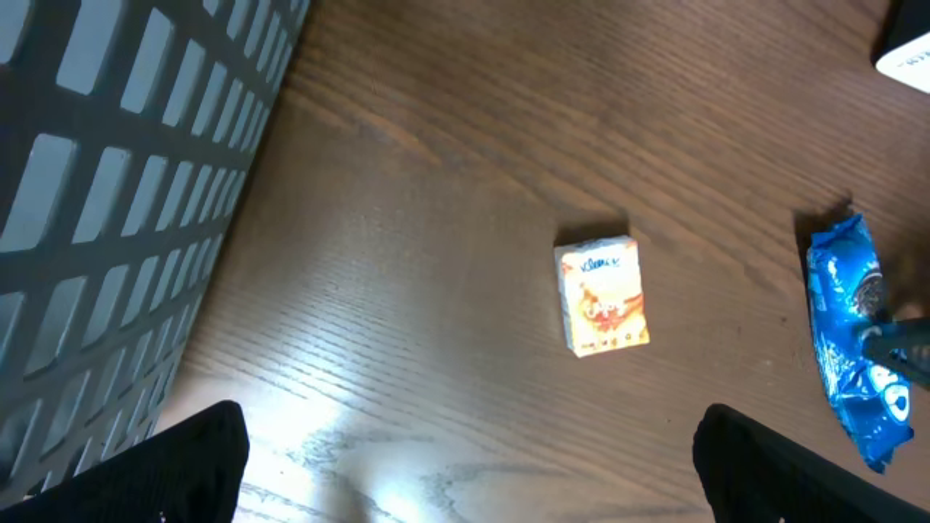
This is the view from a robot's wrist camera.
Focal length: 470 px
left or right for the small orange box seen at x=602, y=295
Hmm, right.
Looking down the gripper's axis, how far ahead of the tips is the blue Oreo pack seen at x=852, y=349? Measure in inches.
About 8.6 inches.
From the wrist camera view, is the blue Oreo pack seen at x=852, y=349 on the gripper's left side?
No
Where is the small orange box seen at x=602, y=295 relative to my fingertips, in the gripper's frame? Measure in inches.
It's 3.5 inches to the right, 3.4 inches down and 8.0 inches forward.
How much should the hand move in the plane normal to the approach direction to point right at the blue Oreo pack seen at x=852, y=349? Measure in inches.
In the tool frame, pointing the fingers straight at the blue Oreo pack seen at x=852, y=349 calls for a shift of 11.5 inches to the right and 5.6 inches down.
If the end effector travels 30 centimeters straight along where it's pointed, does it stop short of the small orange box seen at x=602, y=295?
No
